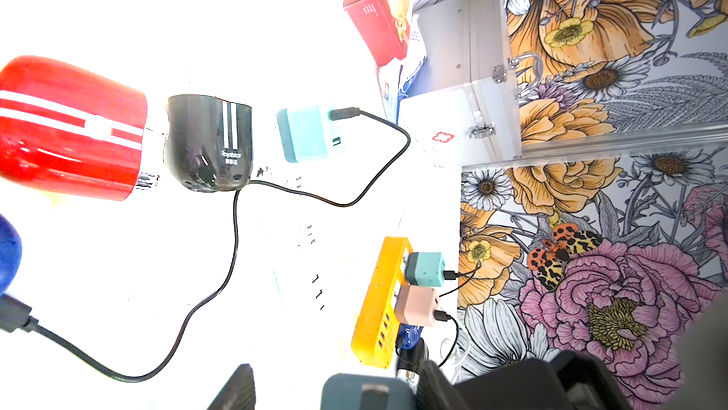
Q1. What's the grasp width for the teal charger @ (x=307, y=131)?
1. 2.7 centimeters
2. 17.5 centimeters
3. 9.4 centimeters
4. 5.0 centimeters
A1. 4

